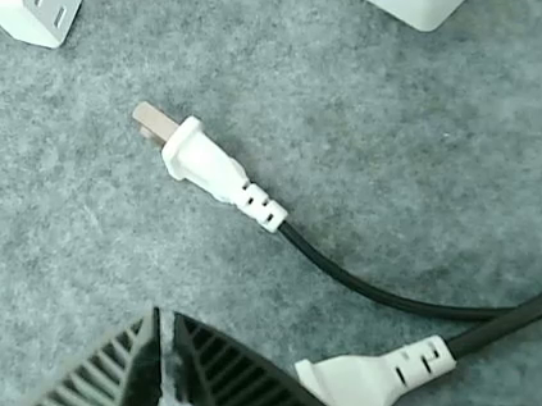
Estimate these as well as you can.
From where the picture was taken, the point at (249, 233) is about 15.1 centimeters away.
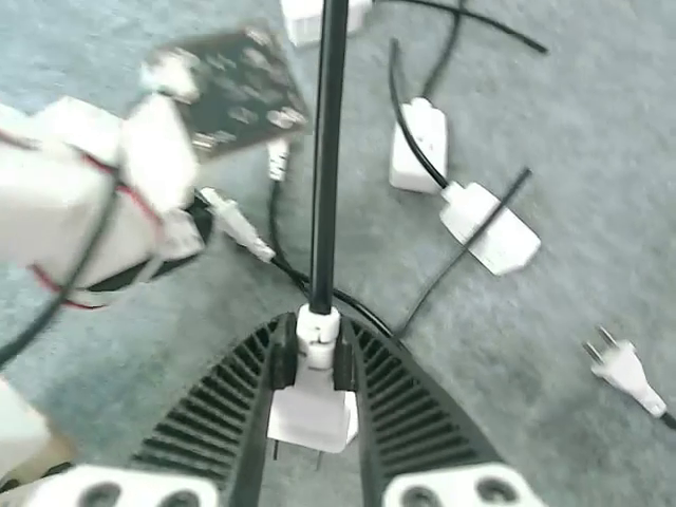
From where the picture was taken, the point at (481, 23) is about 33.5 centimeters away.
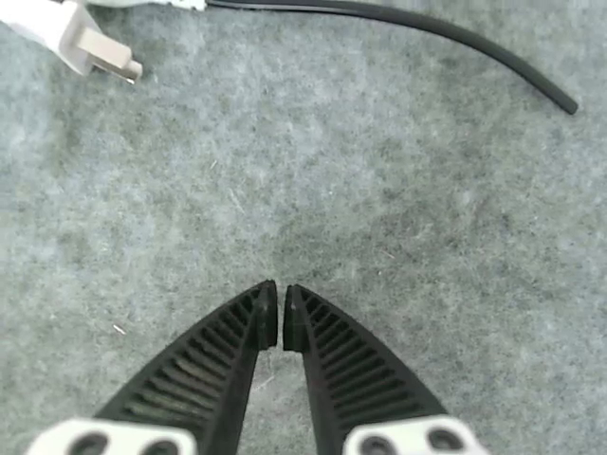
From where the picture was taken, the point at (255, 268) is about 14.4 centimeters away.
